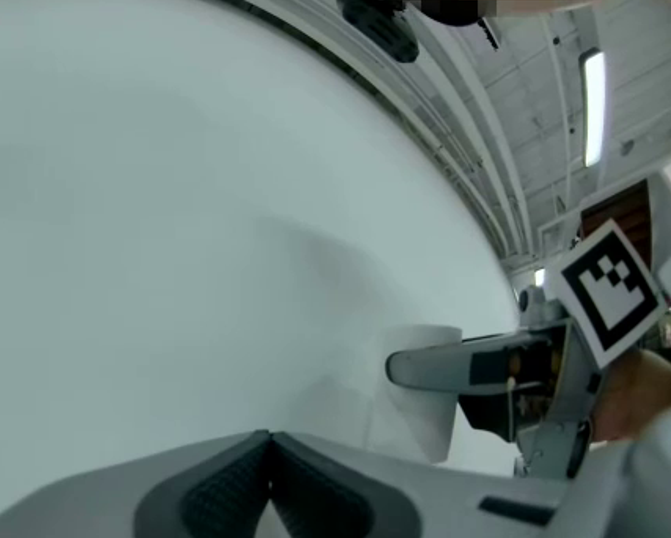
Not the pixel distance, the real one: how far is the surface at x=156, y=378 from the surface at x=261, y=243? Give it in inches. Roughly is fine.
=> 6 in
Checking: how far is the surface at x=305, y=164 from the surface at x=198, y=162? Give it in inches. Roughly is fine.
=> 6 in
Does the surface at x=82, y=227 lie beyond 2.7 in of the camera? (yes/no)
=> Yes
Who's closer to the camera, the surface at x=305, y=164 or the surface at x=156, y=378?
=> The surface at x=156, y=378
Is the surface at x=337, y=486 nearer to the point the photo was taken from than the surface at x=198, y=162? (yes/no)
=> Yes
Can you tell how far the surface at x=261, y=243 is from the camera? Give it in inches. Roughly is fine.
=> 8 in
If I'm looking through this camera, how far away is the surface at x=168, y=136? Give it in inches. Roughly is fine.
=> 7 in
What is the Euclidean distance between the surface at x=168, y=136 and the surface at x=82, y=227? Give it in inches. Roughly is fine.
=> 5 in
